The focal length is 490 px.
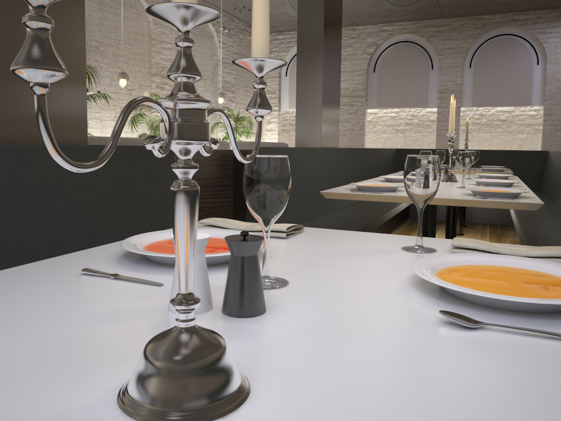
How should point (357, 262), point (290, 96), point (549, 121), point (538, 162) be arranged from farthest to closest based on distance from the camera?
point (290, 96)
point (549, 121)
point (538, 162)
point (357, 262)

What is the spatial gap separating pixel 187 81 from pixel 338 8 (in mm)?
5767

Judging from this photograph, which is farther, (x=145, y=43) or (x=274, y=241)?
(x=145, y=43)

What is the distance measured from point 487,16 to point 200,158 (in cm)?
976

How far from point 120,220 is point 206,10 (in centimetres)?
153

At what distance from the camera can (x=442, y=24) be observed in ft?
35.2

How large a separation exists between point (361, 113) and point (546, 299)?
11.2 meters

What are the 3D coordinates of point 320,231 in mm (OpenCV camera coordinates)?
(117, 121, 1416)

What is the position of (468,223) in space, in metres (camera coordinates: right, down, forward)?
(2.56, 0.45, 6.61)

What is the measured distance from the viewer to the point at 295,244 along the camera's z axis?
1221mm

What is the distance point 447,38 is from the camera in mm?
10708

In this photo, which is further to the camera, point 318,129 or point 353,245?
point 318,129

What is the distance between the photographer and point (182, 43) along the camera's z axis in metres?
0.45

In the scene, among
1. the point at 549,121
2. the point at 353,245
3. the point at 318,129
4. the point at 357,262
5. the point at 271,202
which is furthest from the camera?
the point at 549,121

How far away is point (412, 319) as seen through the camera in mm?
701

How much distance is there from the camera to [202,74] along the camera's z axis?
31.6ft

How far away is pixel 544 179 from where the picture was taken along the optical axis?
650 cm

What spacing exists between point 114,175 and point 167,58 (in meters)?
7.24

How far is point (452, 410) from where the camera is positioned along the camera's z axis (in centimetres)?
46

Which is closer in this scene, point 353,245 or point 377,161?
point 353,245

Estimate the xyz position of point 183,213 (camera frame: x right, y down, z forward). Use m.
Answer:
(-0.09, 0.02, 0.46)

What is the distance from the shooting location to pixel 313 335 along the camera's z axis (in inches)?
25.0

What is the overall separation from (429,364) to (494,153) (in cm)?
687
